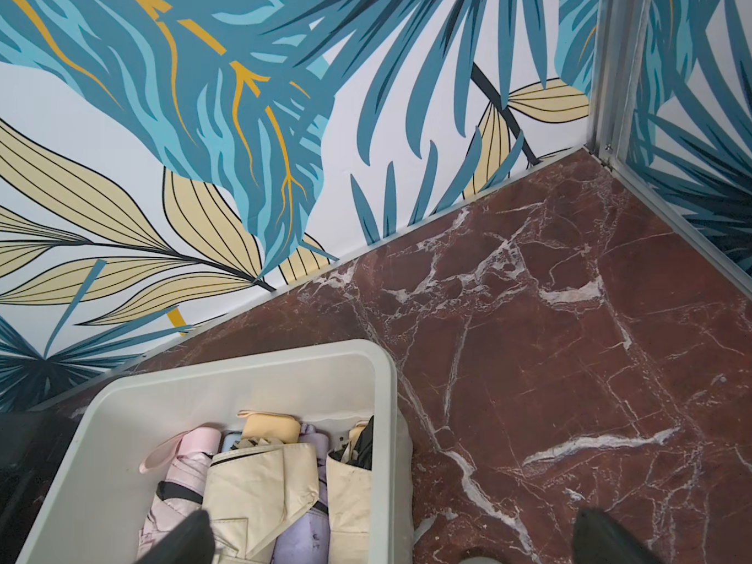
What is the Euclidean distance from the gripper fingertips to the storage box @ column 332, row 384? Measure in centimetres.
about 22.8cm

